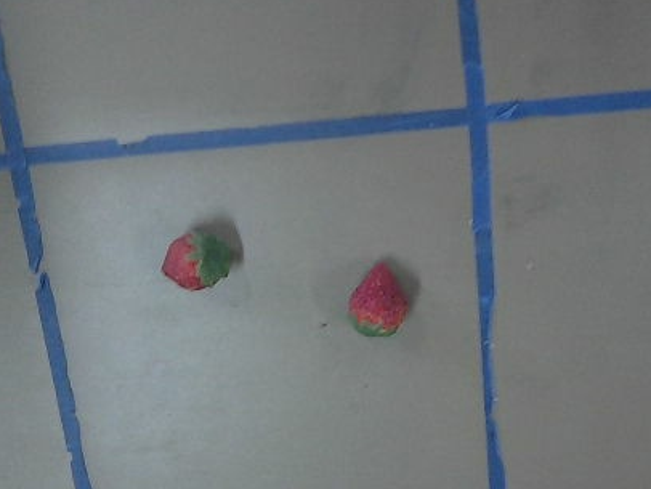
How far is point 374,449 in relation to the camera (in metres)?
0.44

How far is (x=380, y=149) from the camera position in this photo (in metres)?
0.40

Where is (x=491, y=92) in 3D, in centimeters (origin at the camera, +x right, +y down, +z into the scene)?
(8.7, -8.0, 38.8)

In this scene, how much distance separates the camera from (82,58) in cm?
39.8

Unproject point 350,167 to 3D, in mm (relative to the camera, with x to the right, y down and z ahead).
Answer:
(14, -41, 401)

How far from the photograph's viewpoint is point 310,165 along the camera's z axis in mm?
403

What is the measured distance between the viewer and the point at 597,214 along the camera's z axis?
398mm

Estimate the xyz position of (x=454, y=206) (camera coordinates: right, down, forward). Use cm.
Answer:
(7.0, -2.1, 40.3)

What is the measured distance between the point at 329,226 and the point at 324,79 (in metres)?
0.08

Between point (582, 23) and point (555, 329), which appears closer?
point (582, 23)

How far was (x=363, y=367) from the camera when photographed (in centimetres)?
42.6

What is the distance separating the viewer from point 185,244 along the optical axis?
39.3 cm

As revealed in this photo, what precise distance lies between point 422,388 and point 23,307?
0.751 ft

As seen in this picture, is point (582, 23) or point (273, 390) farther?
point (273, 390)

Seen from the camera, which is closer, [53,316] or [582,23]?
[582,23]

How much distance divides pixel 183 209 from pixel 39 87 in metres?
0.10

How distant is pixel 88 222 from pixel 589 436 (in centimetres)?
31.0

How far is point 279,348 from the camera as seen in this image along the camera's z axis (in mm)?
426

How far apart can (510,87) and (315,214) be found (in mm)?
124

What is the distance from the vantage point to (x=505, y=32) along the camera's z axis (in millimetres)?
381

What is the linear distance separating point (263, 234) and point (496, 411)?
169 mm
